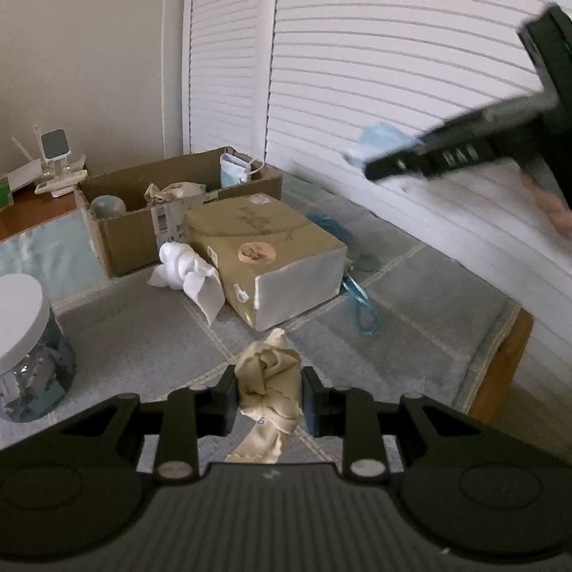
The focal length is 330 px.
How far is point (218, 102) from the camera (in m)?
0.73
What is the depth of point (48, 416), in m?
0.19
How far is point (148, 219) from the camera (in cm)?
29.6
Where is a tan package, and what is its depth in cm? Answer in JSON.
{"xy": [266, 255], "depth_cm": 24.9}
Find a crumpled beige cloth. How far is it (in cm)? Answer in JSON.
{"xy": [269, 383], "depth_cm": 13.4}
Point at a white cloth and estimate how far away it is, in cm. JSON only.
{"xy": [186, 273], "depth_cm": 27.3}
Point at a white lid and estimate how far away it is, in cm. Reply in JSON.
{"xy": [6, 347], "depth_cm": 15.3}
